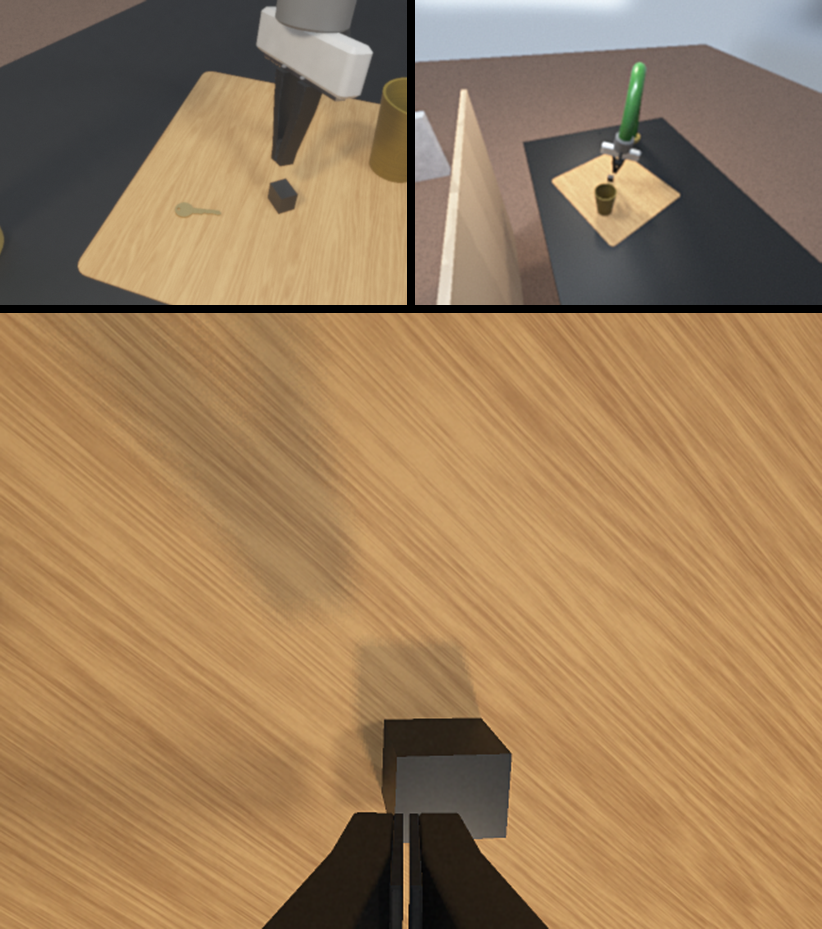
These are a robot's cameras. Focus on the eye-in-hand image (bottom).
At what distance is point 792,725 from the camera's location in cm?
18.3

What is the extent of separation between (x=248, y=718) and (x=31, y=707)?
2.10 inches

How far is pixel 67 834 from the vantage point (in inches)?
5.94

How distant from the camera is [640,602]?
0.167m

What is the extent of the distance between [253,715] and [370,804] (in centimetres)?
4.2

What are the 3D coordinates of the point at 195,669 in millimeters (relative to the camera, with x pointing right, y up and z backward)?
(-57, -13, -149)

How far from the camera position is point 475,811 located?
0.139 metres

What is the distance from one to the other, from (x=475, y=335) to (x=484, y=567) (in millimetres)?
60

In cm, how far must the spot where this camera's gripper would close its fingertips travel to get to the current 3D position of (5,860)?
11.5

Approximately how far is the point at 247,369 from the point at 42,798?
122mm

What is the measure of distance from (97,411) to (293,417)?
0.046 meters

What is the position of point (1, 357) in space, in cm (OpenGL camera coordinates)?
(-9.4, 6.1, -13.1)

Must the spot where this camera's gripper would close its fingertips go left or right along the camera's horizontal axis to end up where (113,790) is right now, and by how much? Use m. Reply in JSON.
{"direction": "left", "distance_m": 0.078}

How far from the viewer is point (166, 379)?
5.40 inches

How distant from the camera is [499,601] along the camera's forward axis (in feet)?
0.524

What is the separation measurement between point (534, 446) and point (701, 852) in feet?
0.460

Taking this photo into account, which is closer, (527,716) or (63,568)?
(63,568)

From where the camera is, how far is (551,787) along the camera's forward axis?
0.172 meters

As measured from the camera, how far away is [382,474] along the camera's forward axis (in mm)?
149

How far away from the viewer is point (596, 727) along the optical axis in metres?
0.171

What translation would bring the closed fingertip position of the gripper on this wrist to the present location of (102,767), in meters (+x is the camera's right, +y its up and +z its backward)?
(-0.080, 0.007, -0.043)

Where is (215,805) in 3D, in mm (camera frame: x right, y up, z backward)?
(-54, -51, -156)
